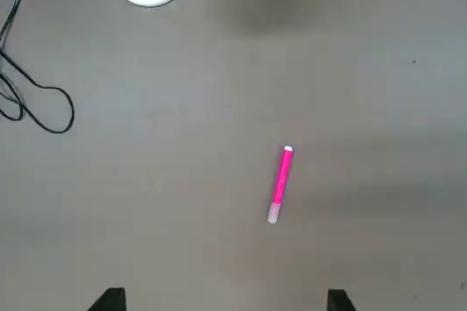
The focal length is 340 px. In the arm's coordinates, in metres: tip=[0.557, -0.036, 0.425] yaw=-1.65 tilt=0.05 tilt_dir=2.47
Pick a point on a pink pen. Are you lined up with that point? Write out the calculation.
Pink pen: pixel (279, 184)
Where the gripper would land: (252, 172)
Error right in the image ≈ 0.043 m
Error up in the image ≈ -0.017 m
Image right, in the arm's axes = (cos(yaw), sin(yaw)) = (cos(-1.65), sin(-1.65)) = (-0.079, -0.997)
Image up, in the arm's axes = (-sin(yaw), cos(yaw)) = (0.997, -0.079)
Move = error right × image right + error up × image up = 0.043 × (-0.079, -0.997) + (-0.017) × (0.997, -0.079) = (-0.020, -0.042) m
Target = tip + move = (0.557, -0.036) + (-0.020, -0.042) = (0.537, -0.078) m
Length of the move = √((-0.020)² + (-0.042)²) = 0.047 m
Lined up (within 0.02 m)? 0.047 ≥ 0.02, so no
